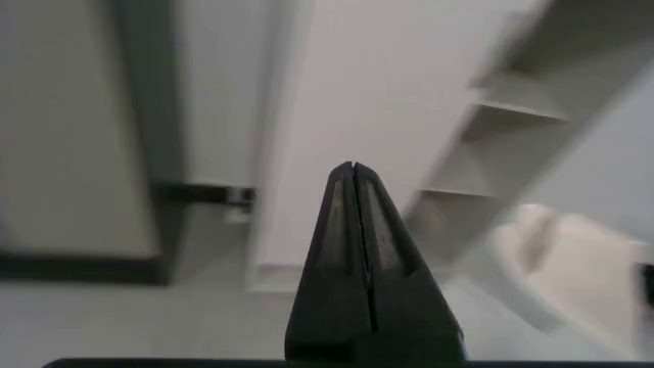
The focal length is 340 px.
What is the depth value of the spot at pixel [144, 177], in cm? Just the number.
57.9

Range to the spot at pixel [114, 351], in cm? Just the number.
70.6

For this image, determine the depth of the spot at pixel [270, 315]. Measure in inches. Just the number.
33.0

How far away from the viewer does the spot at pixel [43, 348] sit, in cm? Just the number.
67.5

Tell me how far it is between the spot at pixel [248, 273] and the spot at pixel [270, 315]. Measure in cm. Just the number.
12.1

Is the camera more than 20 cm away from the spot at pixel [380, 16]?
yes

